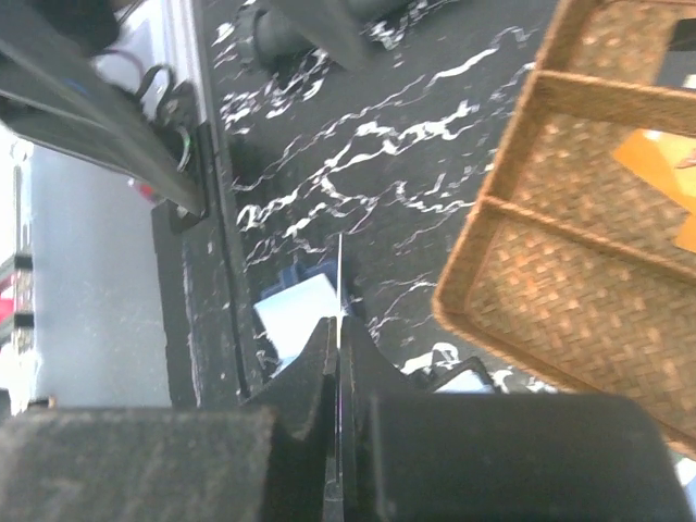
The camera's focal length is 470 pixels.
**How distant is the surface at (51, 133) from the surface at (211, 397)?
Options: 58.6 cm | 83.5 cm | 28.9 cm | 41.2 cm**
41.2 cm

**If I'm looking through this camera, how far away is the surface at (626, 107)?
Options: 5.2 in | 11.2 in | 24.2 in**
11.2 in

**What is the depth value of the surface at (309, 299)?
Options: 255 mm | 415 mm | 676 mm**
415 mm

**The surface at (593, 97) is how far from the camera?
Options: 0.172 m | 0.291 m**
0.291 m

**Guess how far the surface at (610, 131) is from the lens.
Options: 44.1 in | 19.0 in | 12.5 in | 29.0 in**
12.5 in

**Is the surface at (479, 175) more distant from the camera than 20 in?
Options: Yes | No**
No

